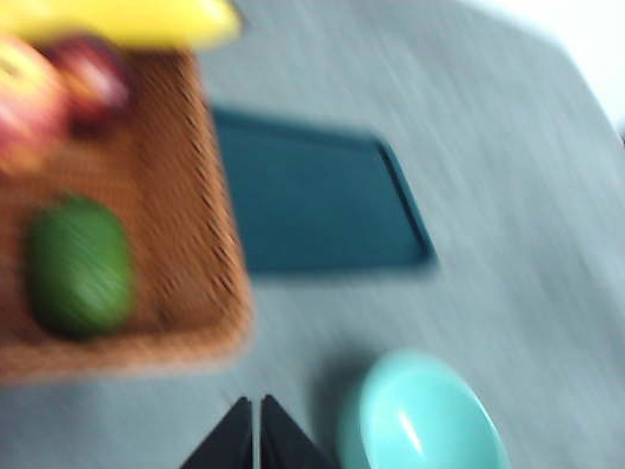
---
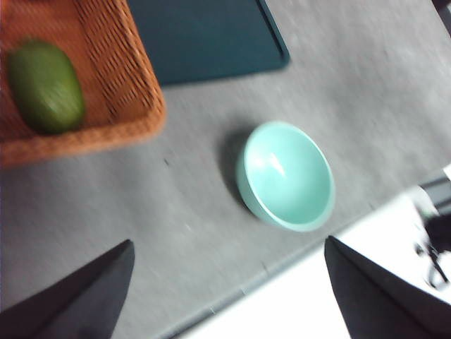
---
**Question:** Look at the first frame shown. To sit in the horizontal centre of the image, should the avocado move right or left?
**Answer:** Right

